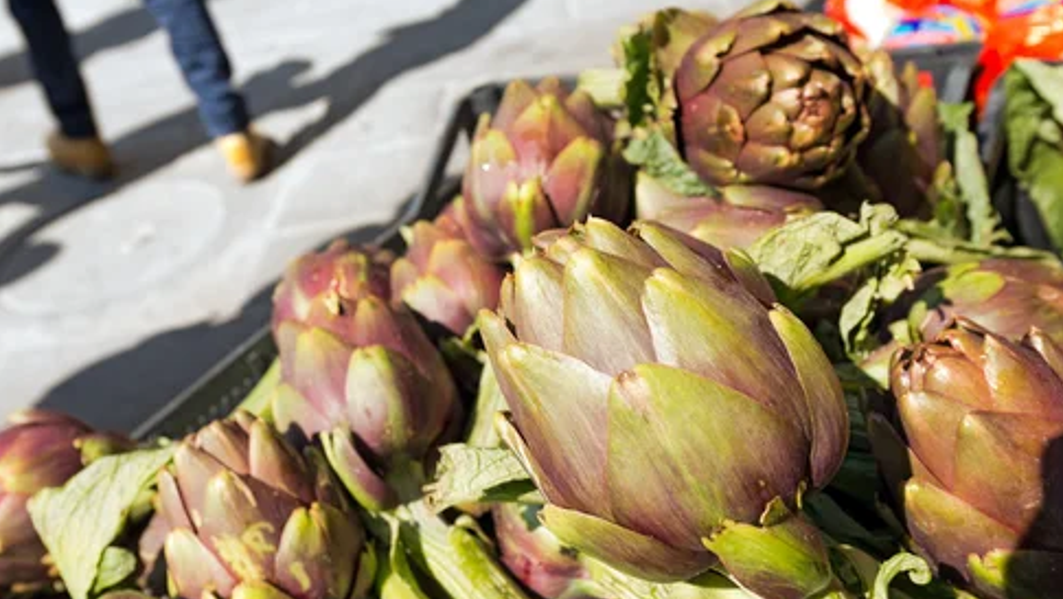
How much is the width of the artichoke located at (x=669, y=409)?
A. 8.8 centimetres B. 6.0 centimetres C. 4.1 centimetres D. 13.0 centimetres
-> A. 8.8 centimetres
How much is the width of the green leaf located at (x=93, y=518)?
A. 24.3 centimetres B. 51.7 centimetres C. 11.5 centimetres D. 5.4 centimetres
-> D. 5.4 centimetres
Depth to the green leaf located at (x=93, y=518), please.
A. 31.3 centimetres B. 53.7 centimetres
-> B. 53.7 centimetres
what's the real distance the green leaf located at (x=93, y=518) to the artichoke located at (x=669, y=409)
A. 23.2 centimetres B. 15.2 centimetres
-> A. 23.2 centimetres
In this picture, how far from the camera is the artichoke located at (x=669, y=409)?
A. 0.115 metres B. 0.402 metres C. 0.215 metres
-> B. 0.402 metres
